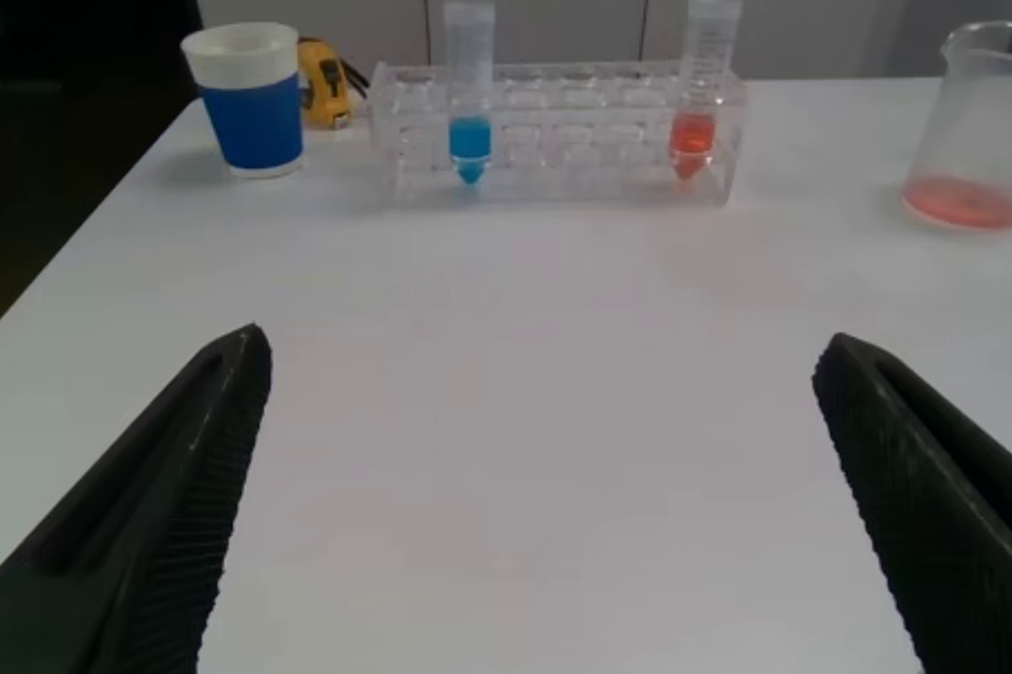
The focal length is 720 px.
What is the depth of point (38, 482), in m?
0.306
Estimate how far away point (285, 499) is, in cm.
29.3
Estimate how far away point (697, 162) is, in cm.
47.3
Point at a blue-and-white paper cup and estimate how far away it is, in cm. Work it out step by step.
Pixel: (245, 63)
Edges: (240, 25), (244, 176)
Size in the image = √((244 − 240)² + (176 − 25)²) = 151 px
True size ≈ 10.6 cm
Depth = focal length × true size ÷ size in the image = 720 × 10.6 ÷ 151 = 50.5 cm
